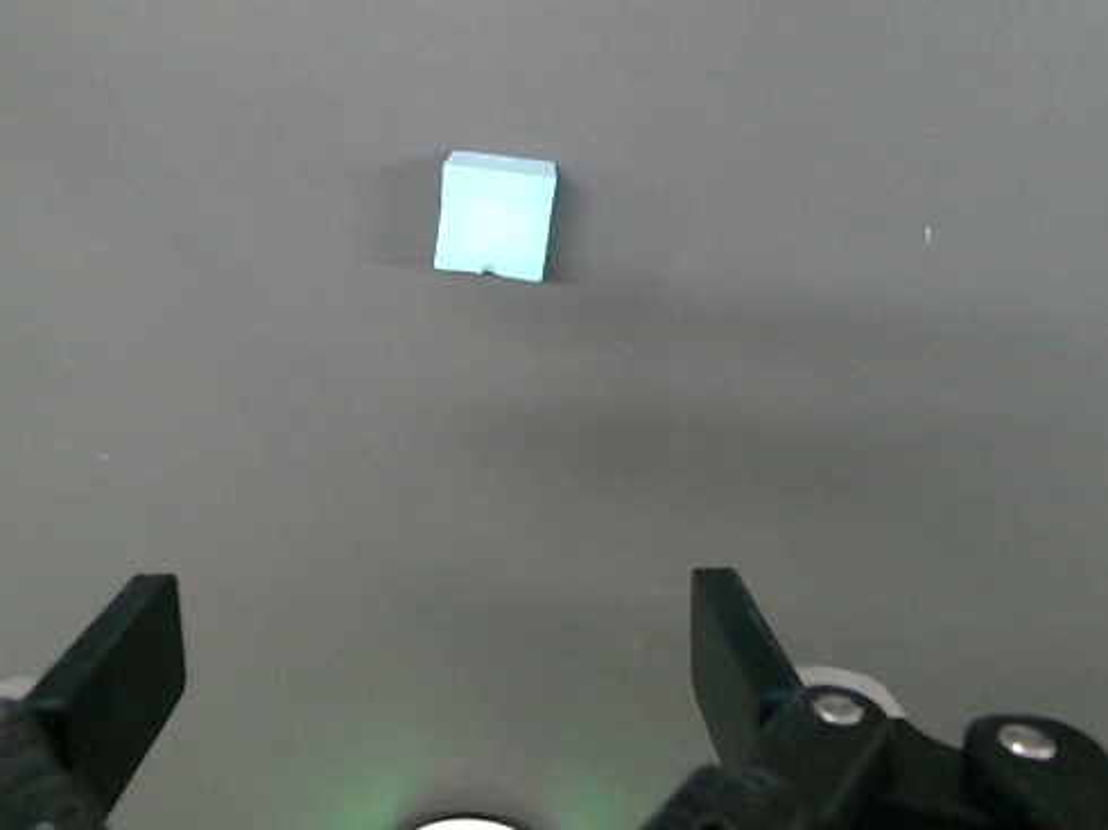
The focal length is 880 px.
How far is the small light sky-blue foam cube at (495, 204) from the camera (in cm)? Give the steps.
Actual size ~ 6.6 cm
Opposite edges: (487, 271), (502, 156)
Size in the image = sqrt((502 - 487)**2 + (271 - 156)**2) = 116 px
Distance from the camera = focal length * actual size / size in the image = 880 * 6.6 / 116 = 50.1 cm
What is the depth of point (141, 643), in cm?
13.5
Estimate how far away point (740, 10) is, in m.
0.497
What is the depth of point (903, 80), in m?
0.502
